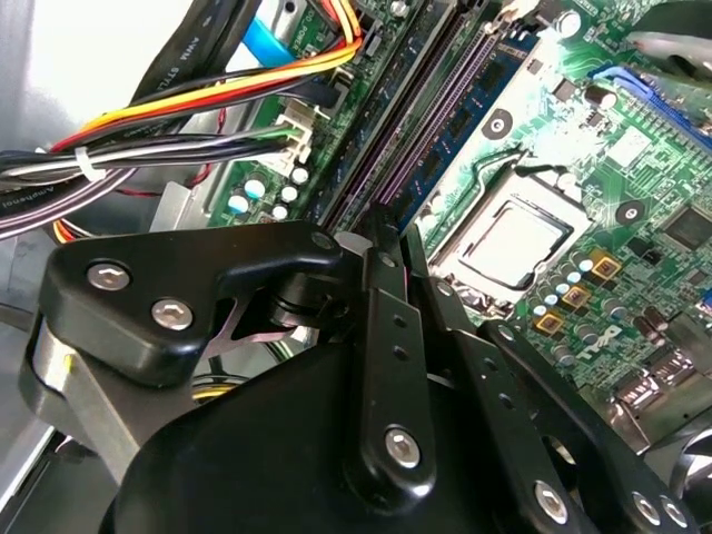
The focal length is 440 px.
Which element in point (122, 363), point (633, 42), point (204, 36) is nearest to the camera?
point (122, 363)

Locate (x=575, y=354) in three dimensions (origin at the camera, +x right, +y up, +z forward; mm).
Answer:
(118, -48, 233)

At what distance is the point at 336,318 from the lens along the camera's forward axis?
115mm

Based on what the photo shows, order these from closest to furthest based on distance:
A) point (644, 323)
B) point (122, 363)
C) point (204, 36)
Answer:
point (122, 363)
point (204, 36)
point (644, 323)

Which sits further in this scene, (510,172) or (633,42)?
(510,172)

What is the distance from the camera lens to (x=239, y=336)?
0.110 metres

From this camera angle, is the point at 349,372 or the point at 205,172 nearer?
the point at 349,372

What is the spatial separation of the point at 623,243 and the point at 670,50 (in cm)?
9.9

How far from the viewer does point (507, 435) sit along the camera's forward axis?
78 mm

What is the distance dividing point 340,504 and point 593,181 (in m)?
0.168

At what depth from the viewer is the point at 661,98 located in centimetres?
14.9

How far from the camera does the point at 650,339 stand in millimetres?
213

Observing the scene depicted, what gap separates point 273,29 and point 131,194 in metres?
0.094

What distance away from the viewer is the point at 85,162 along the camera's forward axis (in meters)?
0.112

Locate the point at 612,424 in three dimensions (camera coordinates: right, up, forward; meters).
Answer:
(0.146, -0.091, 0.246)

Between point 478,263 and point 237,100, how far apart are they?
125mm

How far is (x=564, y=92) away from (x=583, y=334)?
0.402 feet

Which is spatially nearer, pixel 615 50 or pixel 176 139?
pixel 176 139

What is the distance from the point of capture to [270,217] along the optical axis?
6.98 inches

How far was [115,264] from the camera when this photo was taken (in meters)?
0.078

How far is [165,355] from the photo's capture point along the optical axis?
6.9 cm

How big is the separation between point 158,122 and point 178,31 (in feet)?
0.082

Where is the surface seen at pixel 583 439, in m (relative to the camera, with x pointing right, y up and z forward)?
(0.051, -0.039, 0.097)
